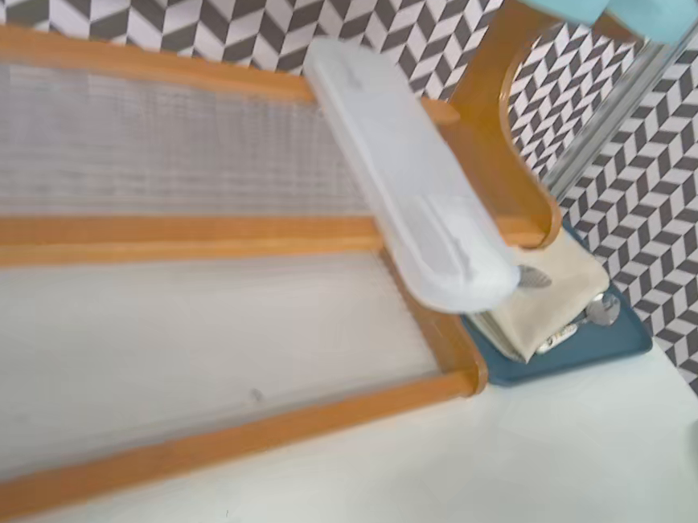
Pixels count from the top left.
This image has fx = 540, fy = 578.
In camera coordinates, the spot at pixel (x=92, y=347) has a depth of 34.8 centimeters.
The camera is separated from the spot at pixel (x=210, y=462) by 32.6 centimeters.
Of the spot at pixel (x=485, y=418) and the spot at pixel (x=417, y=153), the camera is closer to the spot at pixel (x=417, y=153).
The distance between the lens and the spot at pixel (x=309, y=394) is 39.9 centimeters.
